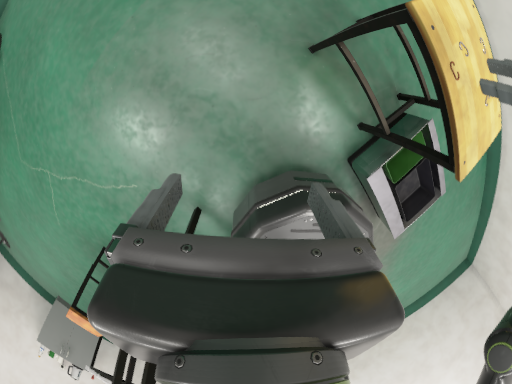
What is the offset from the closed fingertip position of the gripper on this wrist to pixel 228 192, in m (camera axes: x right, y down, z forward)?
(-0.097, 0.005, 0.571)

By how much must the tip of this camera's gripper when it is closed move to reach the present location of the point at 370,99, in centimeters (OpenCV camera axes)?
(31.4, -24.4, 25.4)

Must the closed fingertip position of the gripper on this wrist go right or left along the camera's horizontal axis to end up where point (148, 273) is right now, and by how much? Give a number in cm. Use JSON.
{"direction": "left", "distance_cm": 2.8}

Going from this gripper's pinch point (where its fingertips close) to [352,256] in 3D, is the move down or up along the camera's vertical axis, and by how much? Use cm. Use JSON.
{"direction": "down", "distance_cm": 3.0}

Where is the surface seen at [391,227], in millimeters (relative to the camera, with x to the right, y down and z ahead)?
(553, 145, 653)

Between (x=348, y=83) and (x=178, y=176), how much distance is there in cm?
65.9

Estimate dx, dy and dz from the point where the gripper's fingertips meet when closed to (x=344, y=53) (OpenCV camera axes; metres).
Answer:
(0.225, -0.336, 0.194)

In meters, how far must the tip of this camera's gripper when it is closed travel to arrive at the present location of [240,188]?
0.568

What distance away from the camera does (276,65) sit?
1.704ft

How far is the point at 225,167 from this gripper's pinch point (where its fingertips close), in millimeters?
537

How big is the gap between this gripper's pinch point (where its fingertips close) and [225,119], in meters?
0.504

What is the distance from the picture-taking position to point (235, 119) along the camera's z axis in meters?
0.602

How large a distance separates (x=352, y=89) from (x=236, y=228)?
24.47 inches

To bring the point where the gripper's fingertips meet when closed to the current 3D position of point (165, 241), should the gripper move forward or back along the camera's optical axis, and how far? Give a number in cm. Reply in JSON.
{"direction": "back", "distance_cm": 9.5}

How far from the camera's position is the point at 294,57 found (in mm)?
506

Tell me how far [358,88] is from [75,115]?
3.661 ft

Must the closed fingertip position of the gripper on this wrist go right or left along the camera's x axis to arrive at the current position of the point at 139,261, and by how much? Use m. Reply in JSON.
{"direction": "left", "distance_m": 0.034}

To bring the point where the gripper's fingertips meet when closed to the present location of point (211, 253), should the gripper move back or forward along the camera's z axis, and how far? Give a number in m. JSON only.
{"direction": "back", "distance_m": 0.096}

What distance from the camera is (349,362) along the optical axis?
5.497 ft

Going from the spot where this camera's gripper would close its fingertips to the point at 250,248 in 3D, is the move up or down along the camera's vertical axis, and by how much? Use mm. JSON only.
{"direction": "down", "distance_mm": 25}
